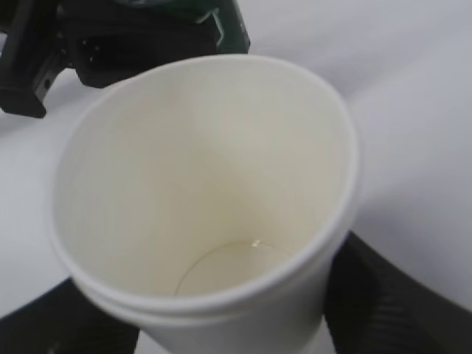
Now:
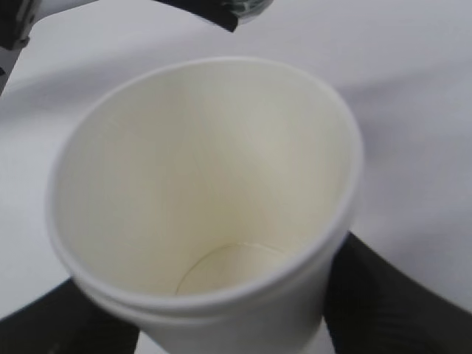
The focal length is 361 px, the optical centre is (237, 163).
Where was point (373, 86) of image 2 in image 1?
[316, 39]
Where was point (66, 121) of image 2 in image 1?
[31, 135]
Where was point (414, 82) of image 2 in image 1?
[352, 28]
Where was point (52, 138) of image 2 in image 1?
[19, 152]
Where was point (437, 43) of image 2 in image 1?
out of view
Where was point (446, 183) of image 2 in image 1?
[395, 97]
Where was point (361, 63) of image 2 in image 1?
[302, 24]
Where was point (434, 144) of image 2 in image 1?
[378, 70]
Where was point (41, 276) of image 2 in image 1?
[27, 269]
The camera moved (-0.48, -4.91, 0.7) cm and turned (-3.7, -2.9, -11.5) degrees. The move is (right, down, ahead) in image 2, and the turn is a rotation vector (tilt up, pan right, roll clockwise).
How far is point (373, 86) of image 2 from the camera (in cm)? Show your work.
Match in image 1: (316, 39)
Lens distortion: small
With the camera's turn undone = (316, 39) rotated by (3.7, 2.9, 11.5) degrees = (364, 31)
Shift in y = 31 − 86 = -55 px
Pixels from centre = 31 − 163 = -132 px
Depth = (focal length × move down − pixels from centre × move ahead) ÷ shift = (361 × (-4.91) − (-132) × 0.7) ÷ (-55) = (-1772.51 − (-92.4)) ÷ (-55) = -1680.11 ÷ (-55) = 30.5 cm
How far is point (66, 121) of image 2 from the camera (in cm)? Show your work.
Match in image 1: (31, 135)
Lens distortion: small
With the camera's turn undone = (31, 135) rotated by (3.7, 2.9, 11.5) degrees = (64, 74)
Shift in y = 74 − 121 = -47 px
Pixels from centre = 74 − 163 = -89 px
Depth = (focal length × move down − pixels from centre × move ahead) ÷ shift = (361 × (-4.91) − (-89) × 0.7) ÷ (-47) = (-1772.51 − (-62.3)) ÷ (-47) = -1710.21 ÷ (-47) = 36.4 cm
